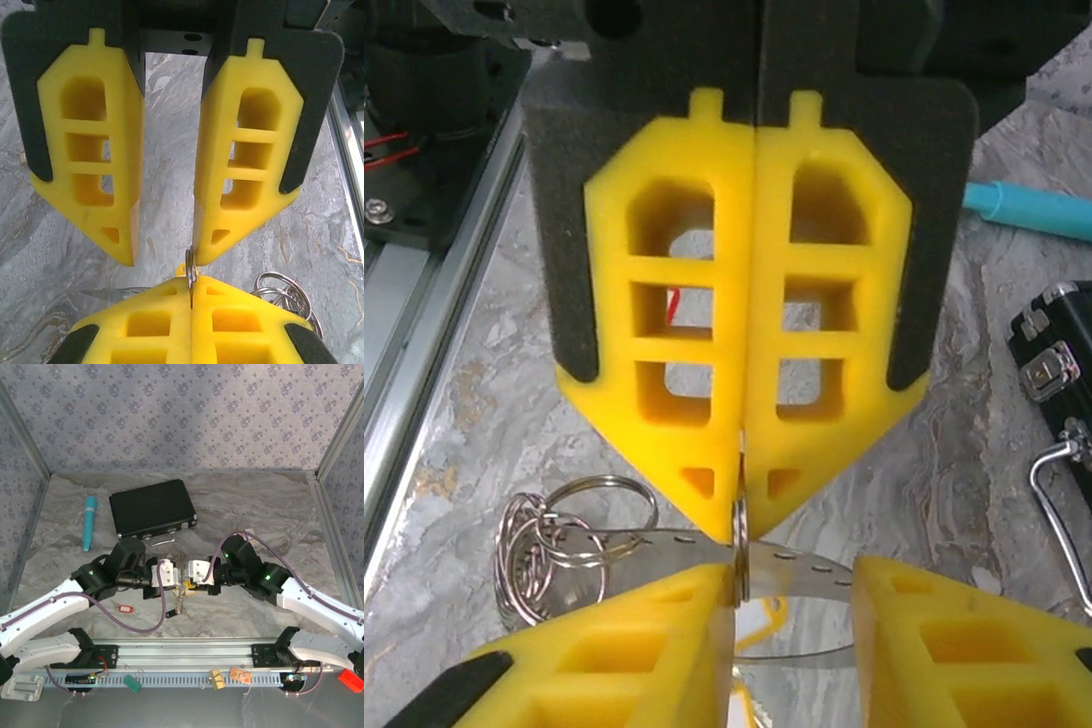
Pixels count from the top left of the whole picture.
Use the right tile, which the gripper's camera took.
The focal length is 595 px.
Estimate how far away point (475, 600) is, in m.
0.245
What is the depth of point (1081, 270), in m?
0.505
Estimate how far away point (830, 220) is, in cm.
8.3
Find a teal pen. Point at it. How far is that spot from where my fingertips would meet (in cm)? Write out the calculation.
Where the fingertips would meet: pixel (795, 588), depth: about 9.3 cm
Teal pen: pixel (1076, 217), depth: about 49.4 cm
Ahead = object depth - fingertip depth = 49.4 - 9.3 = 40.1 cm
Right of the fingertips: about 23.9 cm
Down from the fingertips: about -15.9 cm
Total distance = sqrt(ahead^2 + right^2 + down^2) = sqrt(40.1^2 + 23.9^2 + (-15.9)^2) = 49.3 cm
